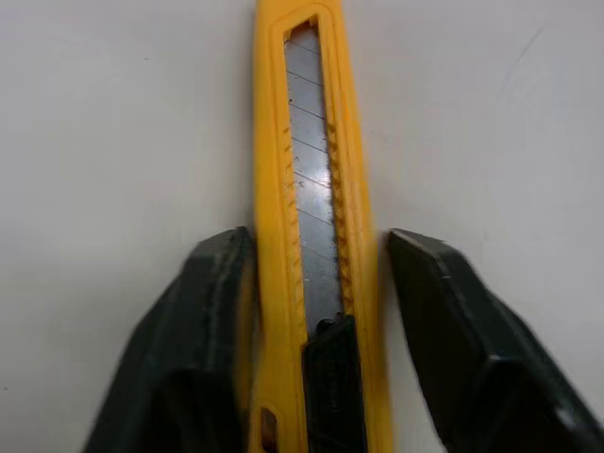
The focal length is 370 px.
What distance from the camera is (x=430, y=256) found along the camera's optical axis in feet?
0.253

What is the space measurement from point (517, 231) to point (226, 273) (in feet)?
0.247

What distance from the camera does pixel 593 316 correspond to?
91mm

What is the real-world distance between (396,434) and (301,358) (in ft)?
0.087

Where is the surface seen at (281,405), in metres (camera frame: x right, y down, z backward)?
(-0.004, 0.040, -0.082)

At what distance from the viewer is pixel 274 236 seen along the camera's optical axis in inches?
3.67

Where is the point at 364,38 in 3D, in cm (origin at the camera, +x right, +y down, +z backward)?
(1.7, -5.1, -10.1)

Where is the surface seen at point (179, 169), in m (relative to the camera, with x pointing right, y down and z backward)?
(-0.032, -0.015, -0.099)

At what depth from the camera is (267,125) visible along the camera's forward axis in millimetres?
102

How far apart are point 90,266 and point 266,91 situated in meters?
0.066

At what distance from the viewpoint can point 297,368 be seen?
0.085 meters

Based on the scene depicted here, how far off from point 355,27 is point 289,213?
55 mm

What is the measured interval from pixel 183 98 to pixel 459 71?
78 millimetres

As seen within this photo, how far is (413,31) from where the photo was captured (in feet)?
0.342

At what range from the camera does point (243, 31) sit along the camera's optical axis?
0.102 meters

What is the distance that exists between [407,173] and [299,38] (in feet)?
0.176

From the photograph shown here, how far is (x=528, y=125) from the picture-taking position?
10.3 centimetres

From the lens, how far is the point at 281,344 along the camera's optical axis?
3.37 inches
